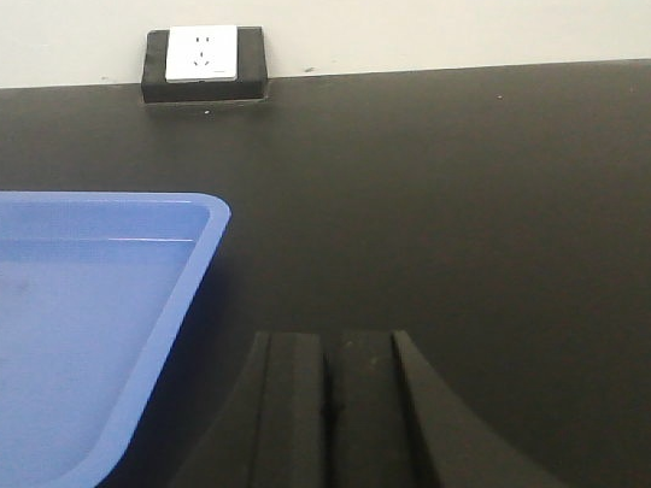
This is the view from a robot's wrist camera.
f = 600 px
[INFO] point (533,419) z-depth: 29.8 centimetres
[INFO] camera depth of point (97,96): 75.4 centimetres
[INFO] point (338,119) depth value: 65.8 centimetres
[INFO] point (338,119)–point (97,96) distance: 32.2 centimetres
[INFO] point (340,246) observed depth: 43.9 centimetres
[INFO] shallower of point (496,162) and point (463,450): Point (463,450)
